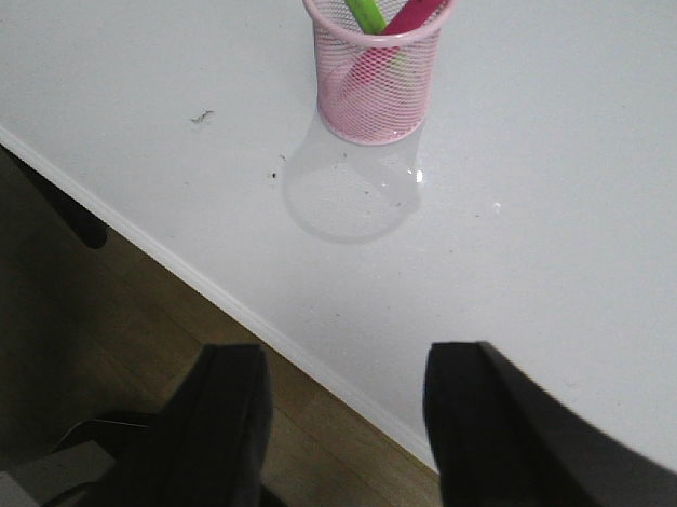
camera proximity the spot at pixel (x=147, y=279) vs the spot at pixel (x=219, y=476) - the spot at pixel (x=219, y=476)
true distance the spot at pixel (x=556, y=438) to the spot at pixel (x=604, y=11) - 45.7 cm
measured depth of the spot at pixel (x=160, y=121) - 38.9 cm
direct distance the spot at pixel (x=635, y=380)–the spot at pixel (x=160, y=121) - 35.4 cm
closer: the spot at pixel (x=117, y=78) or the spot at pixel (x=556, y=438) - the spot at pixel (x=556, y=438)
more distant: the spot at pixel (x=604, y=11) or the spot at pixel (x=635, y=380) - the spot at pixel (x=604, y=11)
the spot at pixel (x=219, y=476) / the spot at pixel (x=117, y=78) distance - 40.0 cm
